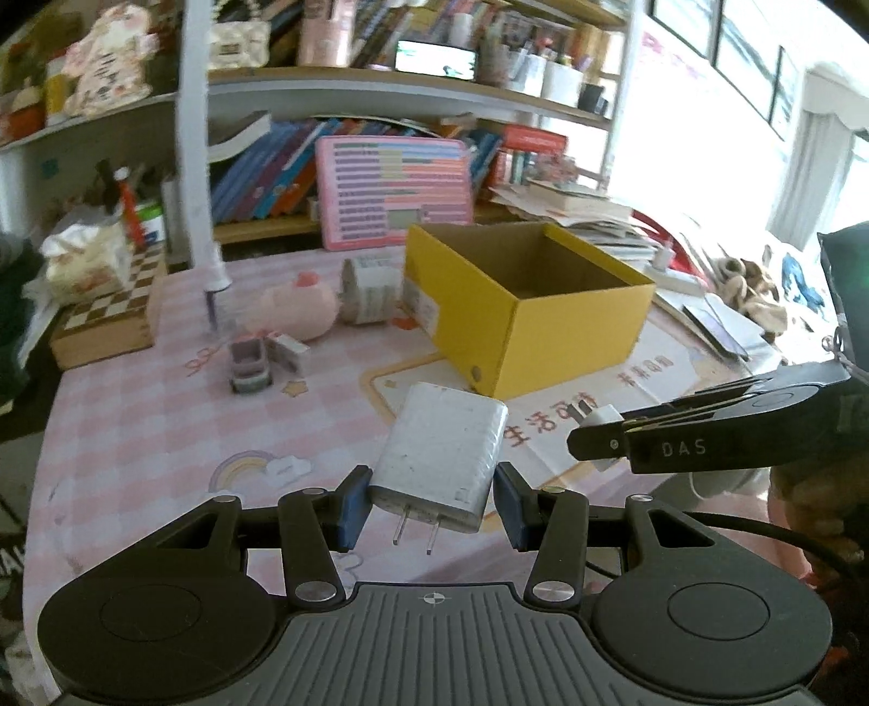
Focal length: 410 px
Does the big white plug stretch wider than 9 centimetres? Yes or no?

No.

